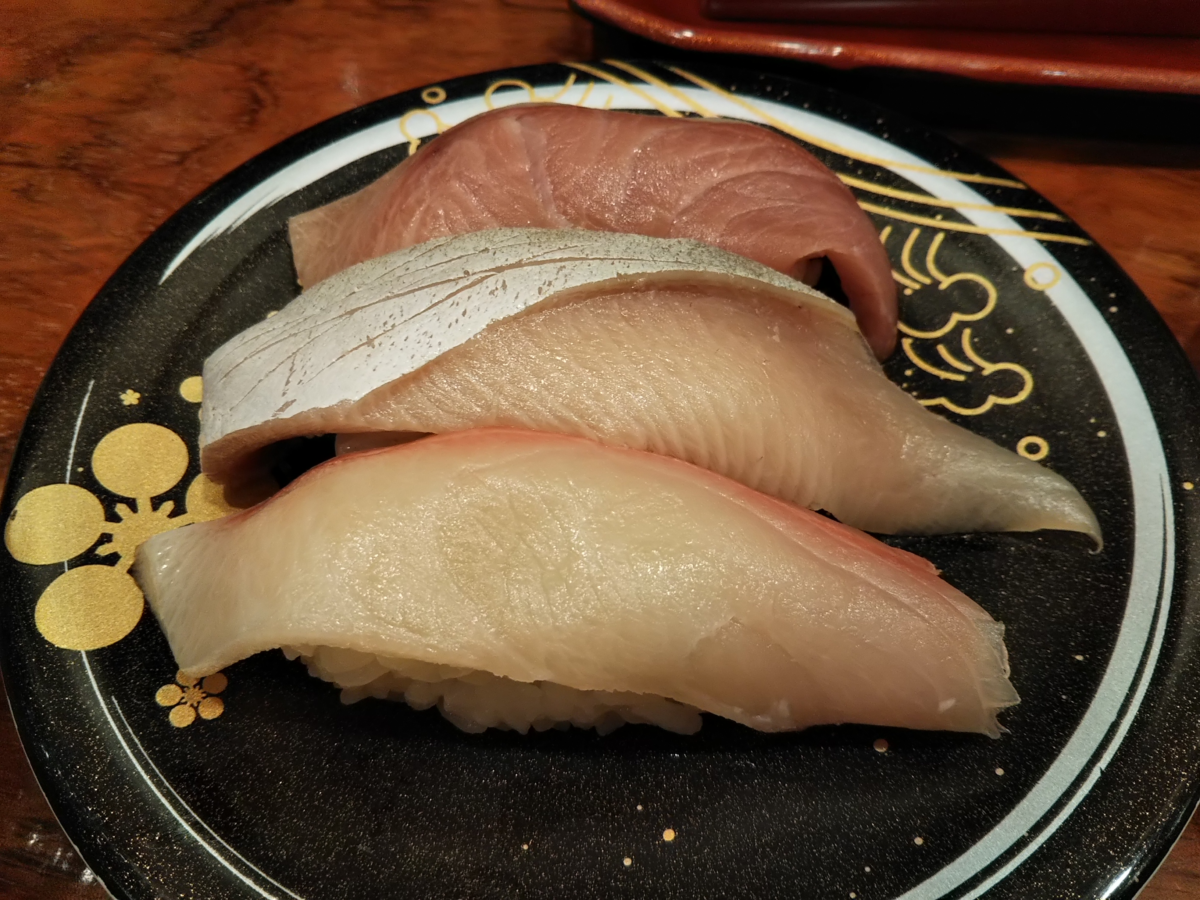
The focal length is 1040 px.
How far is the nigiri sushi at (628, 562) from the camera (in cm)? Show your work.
Edge pixels: (145, 595), (980, 606)
Physical size ≈ 9.1 cm
Size in the image = √((980 - 145)² + (606 - 595)²) = 835 px
Distance from the camera = focal length × physical size / size in the image = 1040 × 9.1 / 835 = 11.3 cm
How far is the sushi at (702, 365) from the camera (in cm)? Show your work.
Edge pixels: (199, 420), (1081, 494)
Physical size ≈ 10.8 cm
Size in the image = √((1081 - 199)² + (494 - 420)²) = 885 px
Distance from the camera = focal length × physical size / size in the image = 1040 × 10.8 / 885 = 12.7 cm
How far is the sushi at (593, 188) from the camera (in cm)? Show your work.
Edge pixels: (294, 218), (897, 291)
Physical size ≈ 8.4 cm
Size in the image = √((897 - 294)² + (291 - 218)²) = 607 px
Distance from the camera = focal length × physical size / size in the image = 1040 × 8.4 / 607 = 14.4 cm
